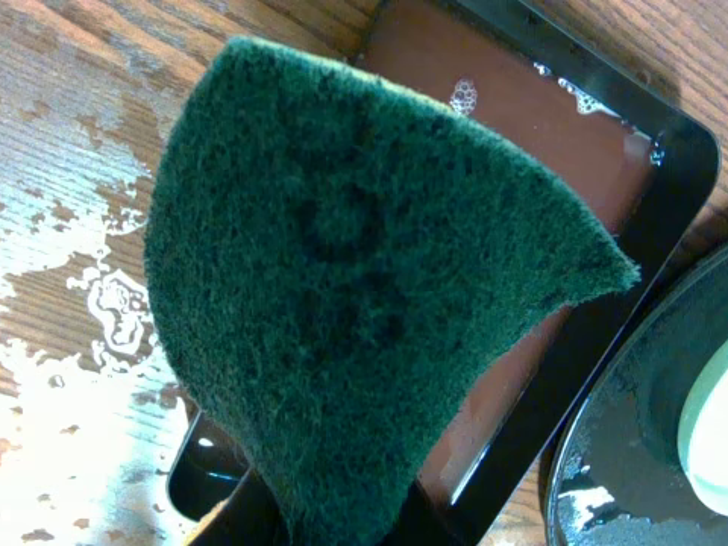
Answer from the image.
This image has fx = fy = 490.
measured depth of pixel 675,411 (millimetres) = 358
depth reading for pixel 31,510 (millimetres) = 256
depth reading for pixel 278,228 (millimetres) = 65
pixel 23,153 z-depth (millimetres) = 197
